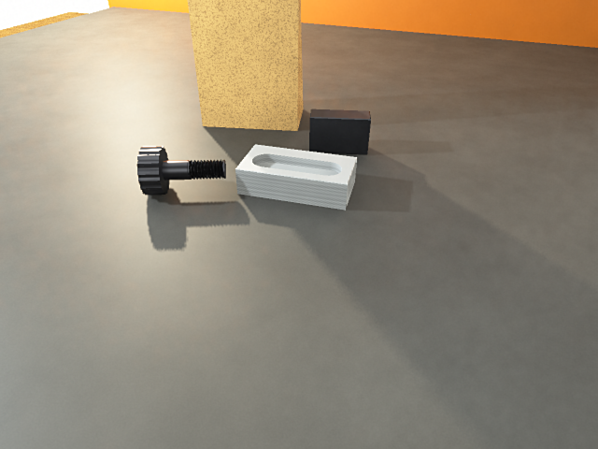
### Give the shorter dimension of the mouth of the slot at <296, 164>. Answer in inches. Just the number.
0.9

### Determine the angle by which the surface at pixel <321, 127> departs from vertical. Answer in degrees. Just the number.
0

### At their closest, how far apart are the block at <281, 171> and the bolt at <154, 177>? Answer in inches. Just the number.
0.3

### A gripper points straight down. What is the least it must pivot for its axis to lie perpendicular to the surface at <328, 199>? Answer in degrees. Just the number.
90

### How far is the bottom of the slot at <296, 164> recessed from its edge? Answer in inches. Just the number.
0.3

